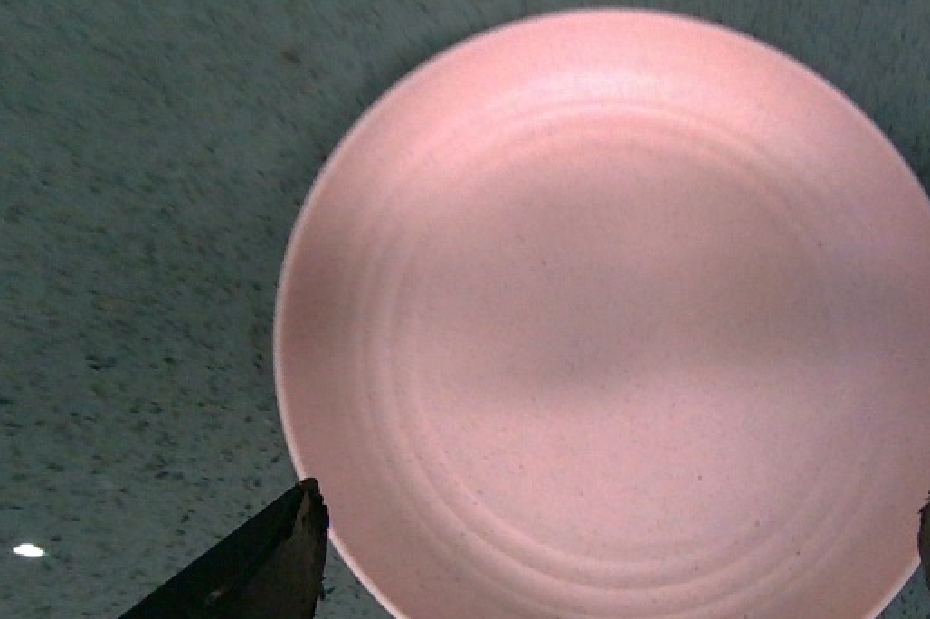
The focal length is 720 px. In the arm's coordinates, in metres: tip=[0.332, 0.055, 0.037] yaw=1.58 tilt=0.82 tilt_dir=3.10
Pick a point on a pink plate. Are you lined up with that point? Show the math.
Pink plate: at (626, 377)
Going straight down, the gripper lands at: (552, 544)
Offset right in the picture ≈ 0.023 m
Offset up in the picture ≈ 0.054 m
Picture right, in the arm's axes = (cos(yaw), sin(yaw)) = (cos(1.58), sin(1.58)) = (-0.009, 1.000)
Picture up, in the arm's axes = (-sin(yaw), cos(yaw)) = (-1.000, -0.009)
Move = offset right × picture right + offset up × picture up = 0.023 × (-0.009, 1.000) + 0.054 × (-1.000, -0.009) = (-0.054, 0.023) m
Target = tip + move = (0.332, 0.055) + (-0.054, 0.023) = (0.278, 0.078) m
Length of the move = √((-0.054)² + 0.023²) = 0.059 m
Lined up (within 0.02 m)? 0.059 ≥ 0.02, so no
